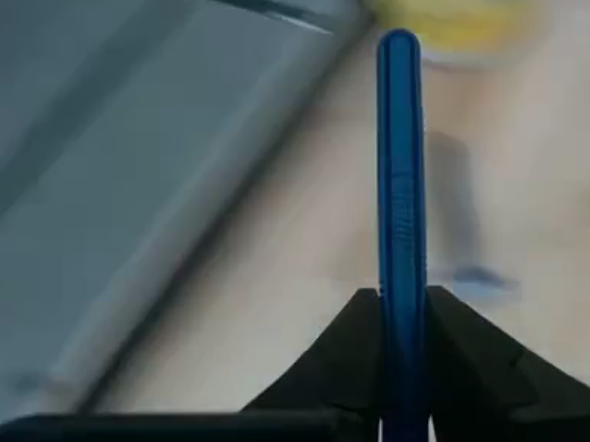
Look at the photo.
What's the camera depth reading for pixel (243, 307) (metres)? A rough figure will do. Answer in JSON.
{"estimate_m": 0.32}
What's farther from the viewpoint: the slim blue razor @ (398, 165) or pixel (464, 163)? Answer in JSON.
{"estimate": "pixel (464, 163)"}
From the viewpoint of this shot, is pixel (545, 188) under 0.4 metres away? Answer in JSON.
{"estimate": true}
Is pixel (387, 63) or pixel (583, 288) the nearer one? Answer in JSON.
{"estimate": "pixel (387, 63)"}
